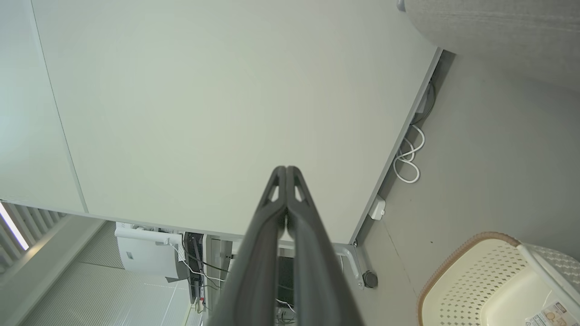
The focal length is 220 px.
(1) How far off is the spot at <56, 191> from the spot at <452, 190>?
[a] 1.43 m
[b] 2.66 m
Solution: [a]
(2) How far off is the spot at <152, 184> from the spot at <510, 298>?
[a] 1.08 m
[b] 2.24 m
Solution: [a]
(3) How far off is the spot at <200, 239> from the spot at <131, 141>?
[a] 0.31 m
[b] 0.61 m
Solution: [b]
(4) Quick one: depth of the spot at <510, 298>?
[a] 0.40 m
[b] 0.91 m
[c] 0.60 m
[d] 1.38 m
Solution: [a]
(5) Guess how far the spot at <56, 191> is from the lens.
[a] 0.86 m
[b] 0.20 m
[c] 0.09 m
[d] 0.41 m
Solution: [a]
(6) I need to know if the spot at <333, 117> is closer than 0.4 m to the camera.
[a] No
[b] Yes
Solution: [a]
